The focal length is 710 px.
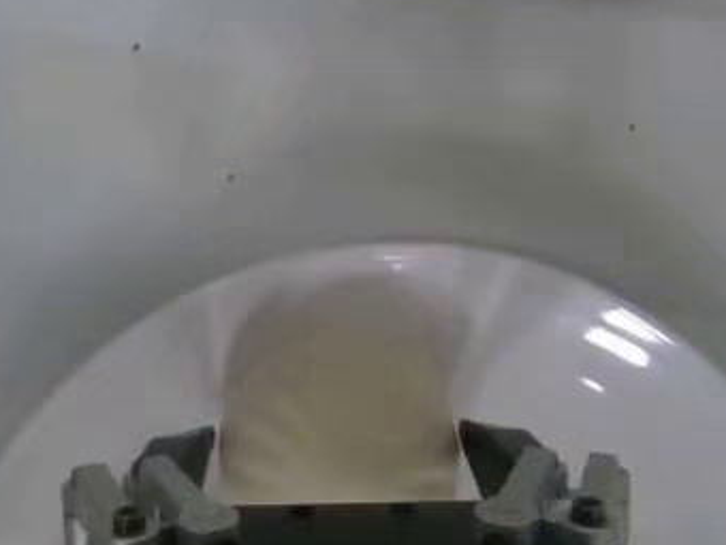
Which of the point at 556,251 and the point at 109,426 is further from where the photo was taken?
the point at 556,251

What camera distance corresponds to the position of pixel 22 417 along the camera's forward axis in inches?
9.58

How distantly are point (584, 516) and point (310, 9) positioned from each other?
7.93 inches

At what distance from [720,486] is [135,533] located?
0.677 ft

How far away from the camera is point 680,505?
0.255m

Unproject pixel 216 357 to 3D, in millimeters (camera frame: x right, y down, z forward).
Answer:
(-49, 29, 232)

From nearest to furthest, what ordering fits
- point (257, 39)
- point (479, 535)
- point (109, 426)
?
point (479, 535) < point (109, 426) < point (257, 39)

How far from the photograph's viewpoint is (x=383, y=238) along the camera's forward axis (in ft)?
0.867

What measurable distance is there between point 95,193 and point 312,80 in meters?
0.091

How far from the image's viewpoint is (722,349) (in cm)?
27.5

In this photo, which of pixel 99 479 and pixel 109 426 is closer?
pixel 99 479

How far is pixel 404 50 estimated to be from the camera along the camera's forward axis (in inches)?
10.68

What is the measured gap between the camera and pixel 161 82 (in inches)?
10.21

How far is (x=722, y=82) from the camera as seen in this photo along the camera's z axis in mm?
285

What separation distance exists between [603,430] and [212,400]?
138mm

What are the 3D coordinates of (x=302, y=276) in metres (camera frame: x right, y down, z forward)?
(-0.021, 0.002, 0.234)

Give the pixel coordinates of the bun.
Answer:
(338, 398)

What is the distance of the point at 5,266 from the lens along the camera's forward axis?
247mm
